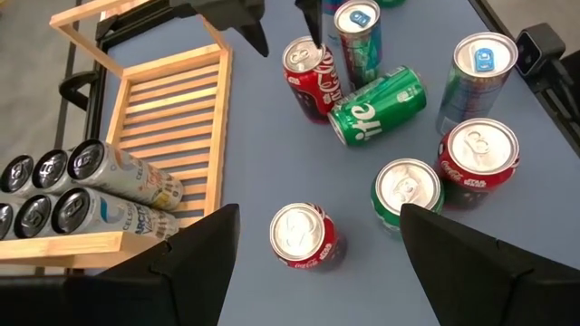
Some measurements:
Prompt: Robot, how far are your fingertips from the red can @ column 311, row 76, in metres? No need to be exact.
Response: approx. 0.27 metres

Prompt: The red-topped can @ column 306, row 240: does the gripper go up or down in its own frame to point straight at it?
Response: down

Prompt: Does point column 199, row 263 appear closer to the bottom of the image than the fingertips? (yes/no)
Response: yes

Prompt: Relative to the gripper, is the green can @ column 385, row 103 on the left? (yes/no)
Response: no

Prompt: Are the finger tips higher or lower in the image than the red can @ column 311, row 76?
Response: lower

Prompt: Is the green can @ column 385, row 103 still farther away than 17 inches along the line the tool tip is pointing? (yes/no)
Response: no

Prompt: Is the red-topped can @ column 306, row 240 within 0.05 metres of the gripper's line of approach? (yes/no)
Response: no

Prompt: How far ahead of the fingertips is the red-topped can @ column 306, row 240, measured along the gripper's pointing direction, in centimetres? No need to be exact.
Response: approx. 14 centimetres

